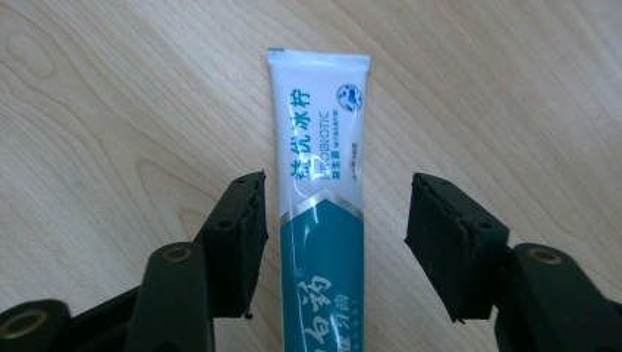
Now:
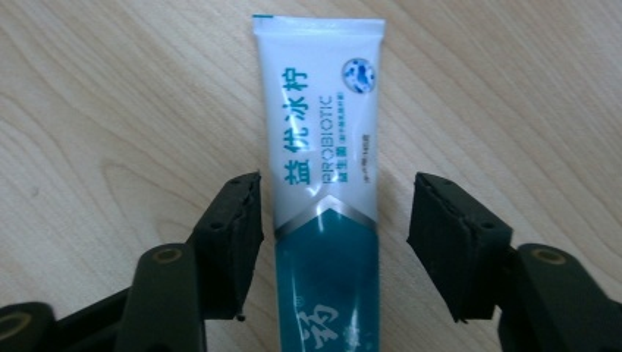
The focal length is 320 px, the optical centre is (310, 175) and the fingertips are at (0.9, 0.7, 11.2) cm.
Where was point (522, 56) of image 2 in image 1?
[476, 88]
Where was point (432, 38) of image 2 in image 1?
[406, 71]
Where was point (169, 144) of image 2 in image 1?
[194, 147]
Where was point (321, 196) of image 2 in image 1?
[319, 189]
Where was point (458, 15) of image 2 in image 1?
[426, 54]
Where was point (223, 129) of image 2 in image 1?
[239, 136]
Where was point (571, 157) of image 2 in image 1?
[515, 167]
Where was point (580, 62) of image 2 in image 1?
[519, 94]
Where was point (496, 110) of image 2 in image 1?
[457, 129]
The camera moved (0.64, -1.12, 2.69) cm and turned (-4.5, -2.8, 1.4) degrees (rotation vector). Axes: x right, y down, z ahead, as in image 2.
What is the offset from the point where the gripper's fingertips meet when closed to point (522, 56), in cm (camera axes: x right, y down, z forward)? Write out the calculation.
In image 1: (476, 88)
Lens distortion: small
With the camera's turn undone = (476, 88) rotated by (4.5, 2.8, -1.4) degrees = (498, 53)
Shift in x = 498 - 522 = -24 px
Pixels from centre = 498 - 310 = 188 px
Depth = (focal length × move right - pixels from centre × move ahead) / shift = (320 × 0.64 - 188 × 2.69) / (-24) = (204.8 - 505.72) / (-24) = -300.92 / (-24) = 12.5 cm
Right of the camera = (x - centre x) × depth / focal length = (522 - 310) × 12.5 / 320 = 8.3 cm
Down from the camera = (y - centre y) × depth / focal length = (56 - 175) × 12.5 / 320 = -4.6 cm
Offset = (right, down, depth) - fingertips = (8.3, -4.6, 12.5) - (0.9, 0.7, 11.2) = (7.4, -5.3, 1.3) cm
Would the fingertips close on that exact spot? no
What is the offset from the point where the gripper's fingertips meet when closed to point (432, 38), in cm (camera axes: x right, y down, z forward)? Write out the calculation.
In image 1: (406, 71)
Lens distortion: small
With the camera's turn undone = (406, 71) rotated by (4.5, 2.8, -1.4) degrees = (423, 38)
Shift in x = 423 - 432 = -9 px, too small to triangulate
Depth by eye ≈ 12.1 cm
Right of the camera = (x - centre x) × depth / focal length = (432 - 310) × 12.1 / 320 = 4.6 cm
Down from the camera = (y - centre y) × depth / focal length = (38 - 175) × 12.1 / 320 = -5.2 cm
Offset = (right, down, depth) - fingertips = (4.6, -5.2, 12.1) - (0.9, 0.7, 11.2) = (3.7, -5.9, 0.9) cm
Would the fingertips close on that exact spot? no
